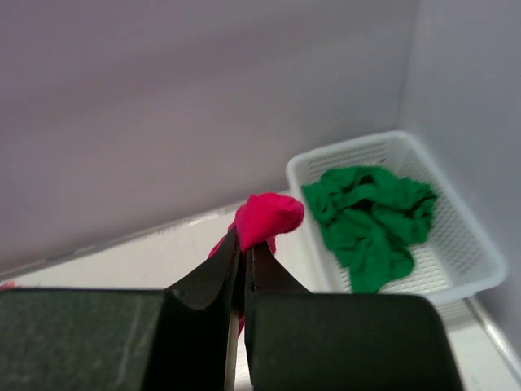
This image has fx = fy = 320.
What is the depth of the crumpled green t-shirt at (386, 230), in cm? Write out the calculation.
Physical size ≈ 23.3 cm
Edge pixels: (352, 166), (409, 274)
Size in pixels = √((409 - 352)² + (274 - 166)²) = 122 px
Depth = focal length · physical size / size in pixels = 320 · 23.3 / 122 = 61.1 cm
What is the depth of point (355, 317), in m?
0.032
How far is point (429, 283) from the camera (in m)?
0.555
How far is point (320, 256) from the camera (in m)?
0.540
